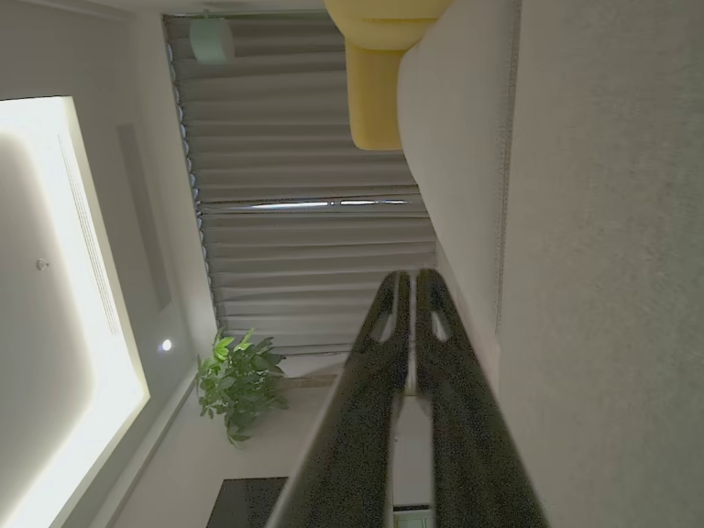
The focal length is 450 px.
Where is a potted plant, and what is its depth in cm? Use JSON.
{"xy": [241, 373], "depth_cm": 341.7}
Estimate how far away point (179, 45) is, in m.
3.361
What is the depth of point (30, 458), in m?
2.504
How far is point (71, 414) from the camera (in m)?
2.848
